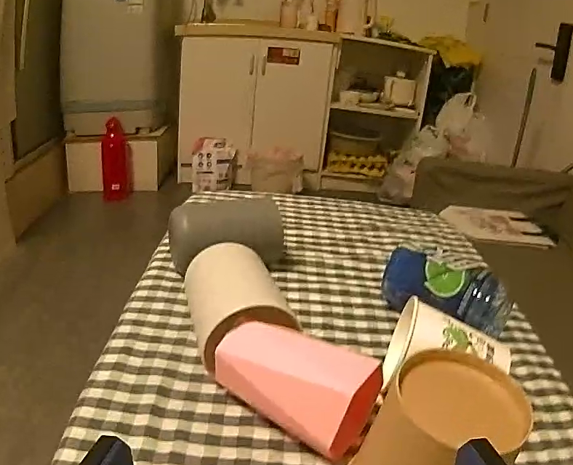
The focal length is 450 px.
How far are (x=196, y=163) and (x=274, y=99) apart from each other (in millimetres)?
482

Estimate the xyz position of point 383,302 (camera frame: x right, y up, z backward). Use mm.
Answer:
(95, -67, -428)

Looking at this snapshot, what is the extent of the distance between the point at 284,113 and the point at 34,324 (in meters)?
1.48

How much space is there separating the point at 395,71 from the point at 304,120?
0.61m

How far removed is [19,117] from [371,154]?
171.4 cm

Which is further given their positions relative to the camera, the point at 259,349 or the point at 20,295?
the point at 20,295

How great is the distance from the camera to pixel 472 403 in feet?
0.65

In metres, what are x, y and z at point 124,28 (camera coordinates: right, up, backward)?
(-0.717, 0.957, -1.798)

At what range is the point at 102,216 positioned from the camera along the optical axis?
6.085ft

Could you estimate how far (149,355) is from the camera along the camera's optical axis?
0.33 meters

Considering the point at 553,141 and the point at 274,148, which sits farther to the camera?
the point at 274,148

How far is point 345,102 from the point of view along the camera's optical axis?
221.1 centimetres

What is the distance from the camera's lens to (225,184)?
2150mm

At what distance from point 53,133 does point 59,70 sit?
12.22 inches

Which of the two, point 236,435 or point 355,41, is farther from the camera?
point 355,41

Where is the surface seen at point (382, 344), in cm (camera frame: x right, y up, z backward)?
(8.2, -9.4, -36.6)

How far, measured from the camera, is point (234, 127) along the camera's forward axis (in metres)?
2.15

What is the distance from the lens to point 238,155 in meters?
2.20

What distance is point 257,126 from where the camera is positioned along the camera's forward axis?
2.15m

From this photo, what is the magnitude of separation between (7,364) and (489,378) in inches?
45.72

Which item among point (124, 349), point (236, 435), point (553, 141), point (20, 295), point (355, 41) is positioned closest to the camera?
point (236, 435)

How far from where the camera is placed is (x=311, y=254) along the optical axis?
1.670 feet

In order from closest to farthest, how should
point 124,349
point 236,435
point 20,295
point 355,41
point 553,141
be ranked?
1. point 236,435
2. point 124,349
3. point 20,295
4. point 553,141
5. point 355,41
